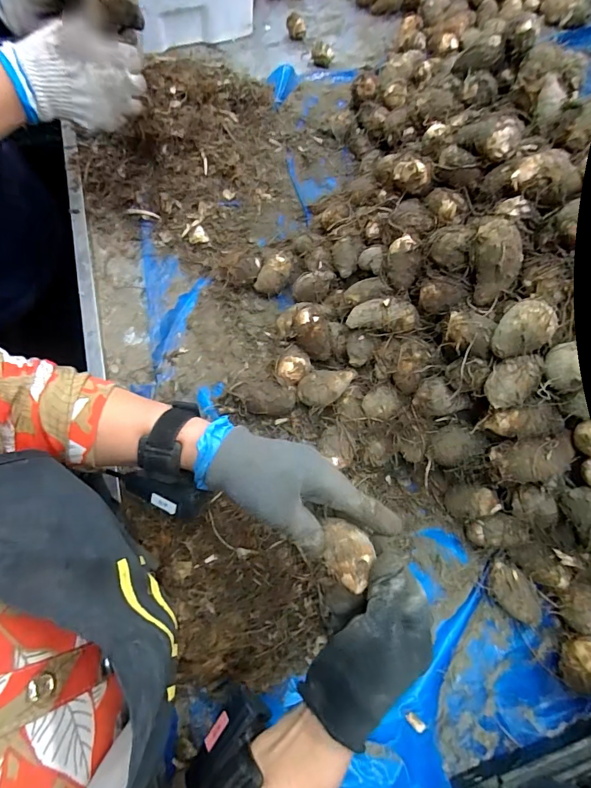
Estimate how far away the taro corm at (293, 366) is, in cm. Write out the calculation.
Edges: (304, 352), (277, 381)
Actual span ≈ 4.9 cm
Span in the image = √((304 − 277)² + (381 − 352)²) = 40 px
Focal length ≈ 410 px
Distance = focal length × actual span ÷ span in the image = 410 × 4.9 ÷ 40 = 50.2 cm
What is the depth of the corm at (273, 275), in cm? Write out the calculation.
Edges: (285, 253), (264, 296)
Actual span ≈ 6.4 cm
Span in the image = √((285 − 264)² + (296 − 253)²) = 48 px
Distance = focal length × actual span ÷ span in the image = 410 × 6.4 ÷ 48 = 54.7 cm
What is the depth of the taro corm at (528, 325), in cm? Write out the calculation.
Edges: (495, 329), (557, 328)
Actual span ≈ 5.5 cm
Span in the image = √((557 − 495)² + (329 − 328)²) = 62 px
Distance = focal length × actual span ÷ span in the image = 410 × 5.5 ÷ 62 = 36.4 cm
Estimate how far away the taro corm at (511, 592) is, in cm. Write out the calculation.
Edges: (490, 567), (541, 620)
Actual span ≈ 7.8 cm
Span in the image = √((541 − 490)² + (620 − 567)²) = 74 px
Distance = focal length × actual span ÷ span in the image = 410 × 7.8 ÷ 74 = 43.2 cm
